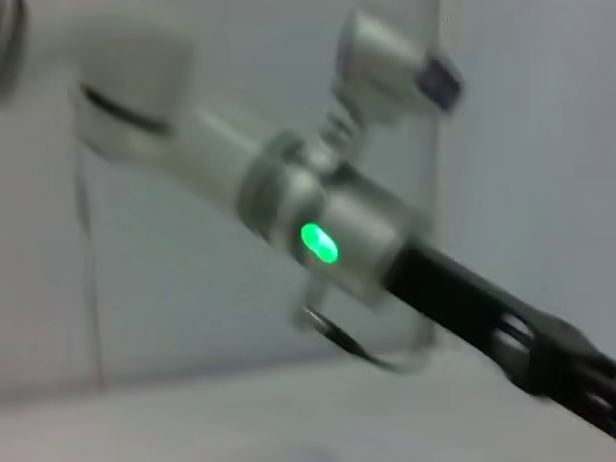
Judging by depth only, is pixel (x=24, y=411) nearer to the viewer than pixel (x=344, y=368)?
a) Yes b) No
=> a
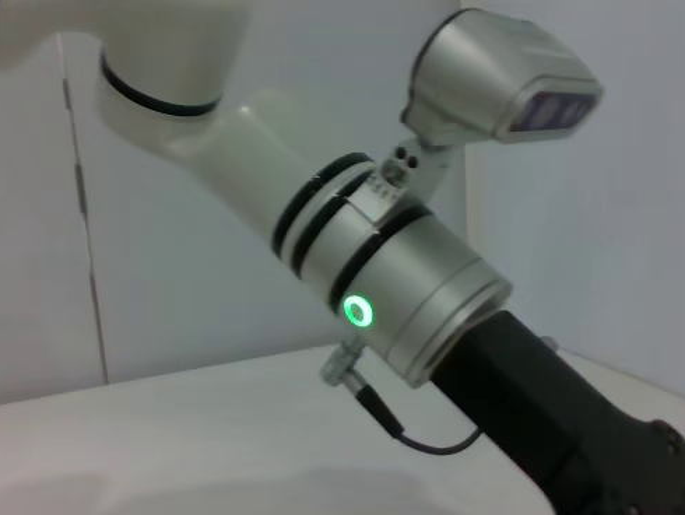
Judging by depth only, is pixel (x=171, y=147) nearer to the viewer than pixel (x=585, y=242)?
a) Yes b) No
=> a
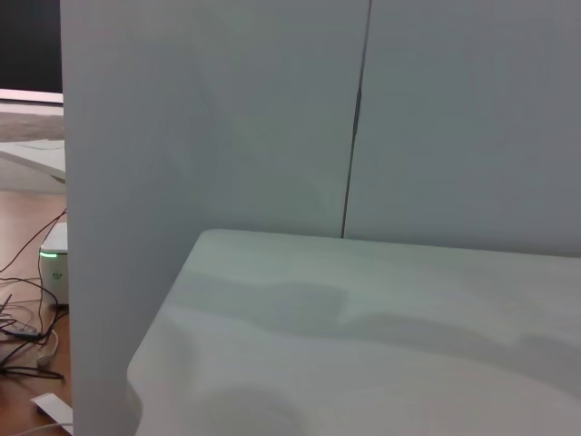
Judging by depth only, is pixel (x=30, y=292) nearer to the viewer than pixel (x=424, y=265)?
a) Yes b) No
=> b
